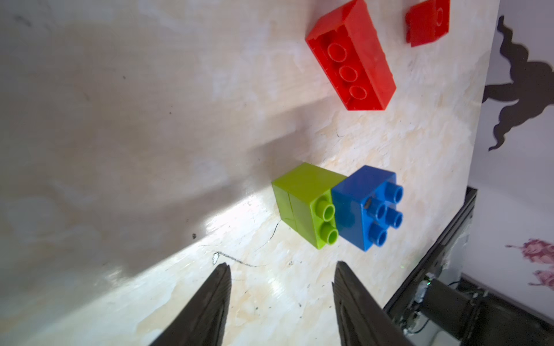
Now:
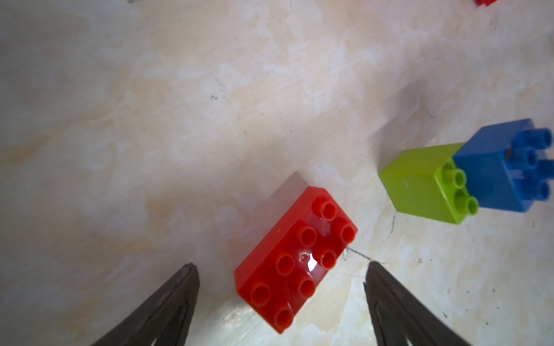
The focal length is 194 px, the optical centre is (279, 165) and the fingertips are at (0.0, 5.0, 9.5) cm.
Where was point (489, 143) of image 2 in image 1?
[359, 186]
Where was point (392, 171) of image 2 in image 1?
[283, 184]
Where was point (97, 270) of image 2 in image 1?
out of view
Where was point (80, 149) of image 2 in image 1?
out of view
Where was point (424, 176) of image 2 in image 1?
[303, 201]
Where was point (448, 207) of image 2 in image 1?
[315, 233]
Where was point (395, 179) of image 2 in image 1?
[284, 192]
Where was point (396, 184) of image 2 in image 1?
[284, 197]
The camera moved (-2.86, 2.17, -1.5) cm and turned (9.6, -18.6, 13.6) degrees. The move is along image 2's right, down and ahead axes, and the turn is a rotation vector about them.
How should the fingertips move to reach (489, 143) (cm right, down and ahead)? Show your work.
In image 1: (359, 186)
Lens distortion: small
Corrected for the turn = (359, 186) rotated by (-9.6, 18.6, -13.6) degrees = (459, 195)
Disparity in y = 195 - 143 = 52 px
Pixels from centre = 195 - 165 = 30 px
Depth = (focal length * move down - pixels from centre * move ahead) / disparity = (194 * 2.17 - 30 * (-1.5)) / 52 = (420.98 - (-45)) / 52 = 465.98 / 52 = 9.0 cm
Right of the camera = (x - centre x) * depth / focal length = (489 - 279) * 9.0 / 194 = 9.7 cm
Down from the camera = (y - centre y) * depth / focal length = (143 - 165) * 9.0 / 194 = -1.0 cm
From the fingertips = (right, down, depth) - fingertips = (9.7, -1.0, 9.0) - (0.0, 5.0, 9.5) = (9.7, -6.0, -0.5) cm
Would closing now pinch that exact spot? no
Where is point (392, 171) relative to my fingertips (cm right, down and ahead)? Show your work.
In image 1: (283, 184)
Lens distortion: small
Corrected for the turn = (283, 184) rotated by (-9.6, 18.6, -13.6) degrees = (359, 210)
Disparity in y = 210 - 171 = 39 px
Pixels from centre = 210 - 165 = 45 px
Depth = (focal length * move down - pixels from centre * move ahead) / disparity = (194 * 2.17 - 45 * (-1.5)) / 39 = (420.98 - (-67.5)) / 39 = 488.48 / 39 = 12.5 cm
Right of the camera = (x - centre x) * depth / focal length = (392 - 279) * 12.5 / 194 = 7.3 cm
Down from the camera = (y - centre y) * depth / focal length = (171 - 165) * 12.5 / 194 = 0.4 cm
From the fingertips = (right, down, depth) - fingertips = (7.3, 0.4, 12.5) - (0.0, 5.0, 9.5) = (7.3, -4.6, 3.0) cm
Would closing now pinch that exact spot? no
